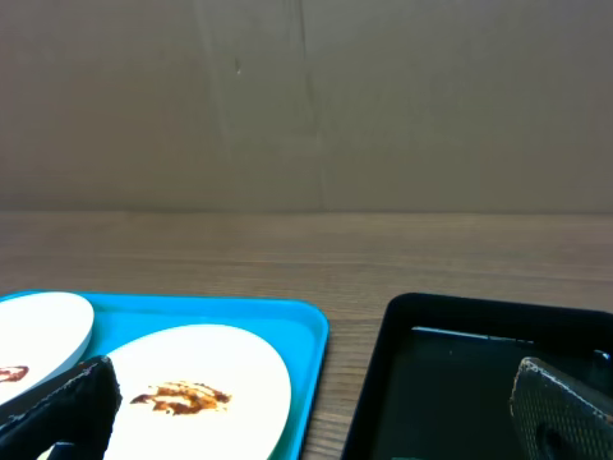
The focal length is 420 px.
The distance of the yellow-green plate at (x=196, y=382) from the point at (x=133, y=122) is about 48.4 centimetres.
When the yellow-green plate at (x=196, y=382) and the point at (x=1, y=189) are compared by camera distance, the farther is the point at (x=1, y=189).
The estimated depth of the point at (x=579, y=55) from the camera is 46.7 centimetres.
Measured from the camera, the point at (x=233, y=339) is 37.3 centimetres away.
